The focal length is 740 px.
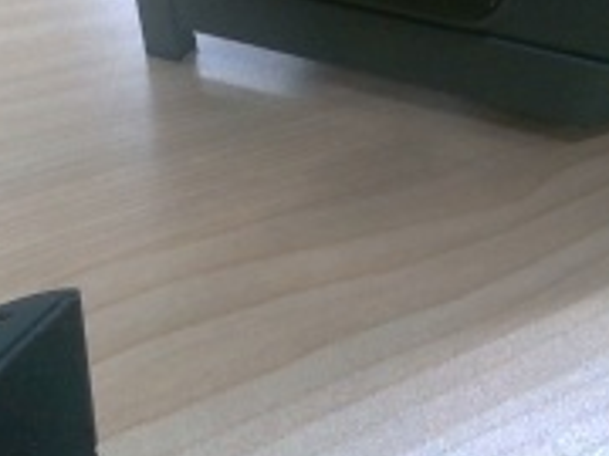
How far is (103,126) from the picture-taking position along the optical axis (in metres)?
0.180

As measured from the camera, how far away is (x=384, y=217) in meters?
0.155

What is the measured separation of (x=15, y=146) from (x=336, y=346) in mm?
93

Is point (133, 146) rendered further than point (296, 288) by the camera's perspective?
Yes

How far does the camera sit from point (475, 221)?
0.506 ft

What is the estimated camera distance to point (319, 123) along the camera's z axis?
0.595 feet

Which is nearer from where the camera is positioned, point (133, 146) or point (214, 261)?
point (214, 261)

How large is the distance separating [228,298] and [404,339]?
33 mm

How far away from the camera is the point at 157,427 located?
116 mm

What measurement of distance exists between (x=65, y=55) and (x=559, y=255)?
0.457 ft

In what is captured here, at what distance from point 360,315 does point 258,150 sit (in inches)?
2.19

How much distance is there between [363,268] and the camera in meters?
0.143

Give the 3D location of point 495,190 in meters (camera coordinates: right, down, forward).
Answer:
(0.042, -0.008, 0.161)

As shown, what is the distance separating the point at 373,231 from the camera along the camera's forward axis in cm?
15.2

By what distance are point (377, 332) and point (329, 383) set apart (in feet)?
0.046

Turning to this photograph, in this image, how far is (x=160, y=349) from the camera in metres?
0.128

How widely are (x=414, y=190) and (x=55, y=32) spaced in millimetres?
118

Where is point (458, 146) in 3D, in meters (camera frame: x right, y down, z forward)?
(0.037, -0.019, 0.174)

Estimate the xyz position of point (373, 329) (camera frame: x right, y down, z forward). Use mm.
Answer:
(13, 19, 132)

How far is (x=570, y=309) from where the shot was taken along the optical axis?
5.32 inches
